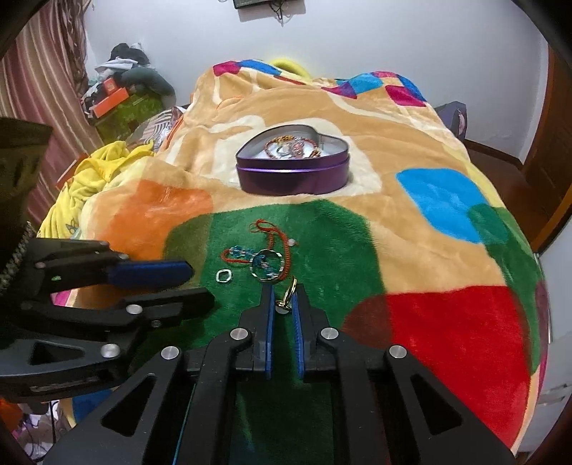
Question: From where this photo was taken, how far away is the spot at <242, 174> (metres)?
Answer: Looks like 0.184 metres.

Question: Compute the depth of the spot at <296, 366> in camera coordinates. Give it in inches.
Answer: Maybe 3.8 inches.

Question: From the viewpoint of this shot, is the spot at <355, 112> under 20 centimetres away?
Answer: No

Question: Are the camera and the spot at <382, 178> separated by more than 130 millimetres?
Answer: Yes

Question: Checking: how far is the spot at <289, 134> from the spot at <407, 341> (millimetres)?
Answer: Roughly 223 millimetres in a straight line.

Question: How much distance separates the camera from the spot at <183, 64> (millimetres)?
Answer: Its depth is about 1144 millimetres.

